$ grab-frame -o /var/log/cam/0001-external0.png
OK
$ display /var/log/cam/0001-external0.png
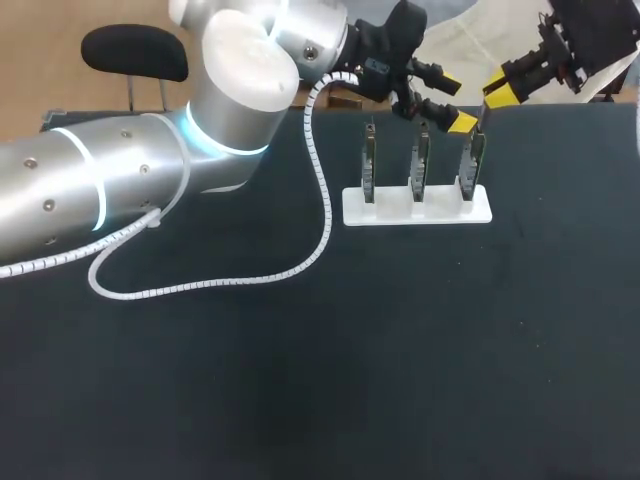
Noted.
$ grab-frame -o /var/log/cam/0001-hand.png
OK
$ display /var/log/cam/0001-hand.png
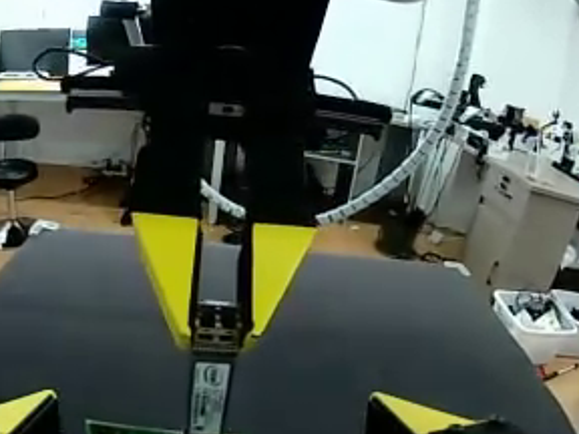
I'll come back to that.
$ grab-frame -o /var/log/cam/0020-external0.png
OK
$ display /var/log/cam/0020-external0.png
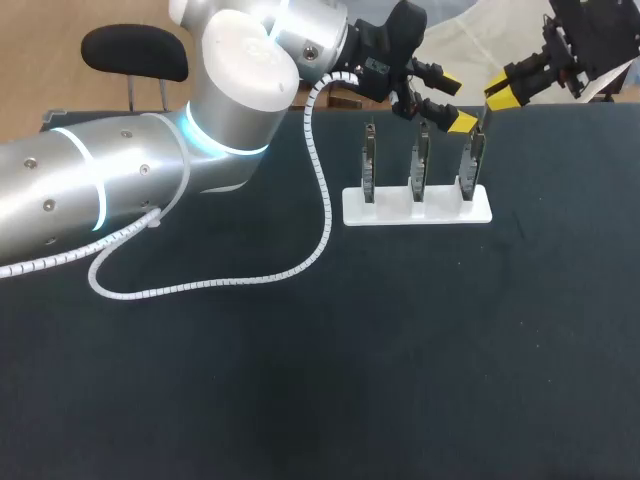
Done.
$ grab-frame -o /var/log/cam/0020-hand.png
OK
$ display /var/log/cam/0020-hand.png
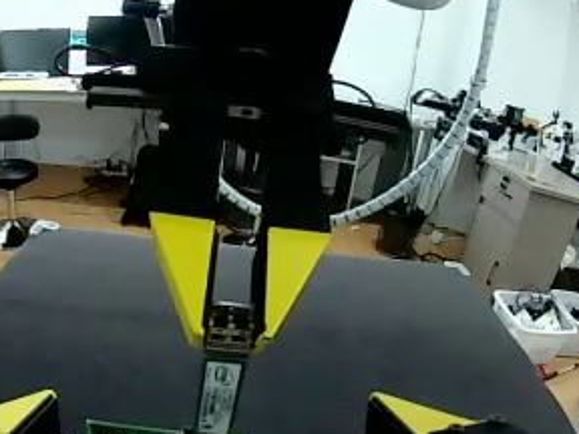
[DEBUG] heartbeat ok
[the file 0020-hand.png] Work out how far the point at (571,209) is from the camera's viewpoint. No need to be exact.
1.71 m
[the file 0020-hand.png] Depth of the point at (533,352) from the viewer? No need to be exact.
1.62 m
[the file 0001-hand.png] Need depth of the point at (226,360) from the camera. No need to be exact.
0.13 m
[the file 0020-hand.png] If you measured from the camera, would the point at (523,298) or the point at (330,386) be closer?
The point at (330,386)
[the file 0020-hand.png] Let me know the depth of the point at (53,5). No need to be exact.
2.42 m
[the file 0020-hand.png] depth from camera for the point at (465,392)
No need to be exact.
0.40 m
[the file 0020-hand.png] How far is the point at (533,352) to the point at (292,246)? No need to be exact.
1.94 m
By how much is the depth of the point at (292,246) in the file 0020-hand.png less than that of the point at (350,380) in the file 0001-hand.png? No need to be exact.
0.25 m
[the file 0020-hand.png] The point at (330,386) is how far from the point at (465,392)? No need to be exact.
0.16 m
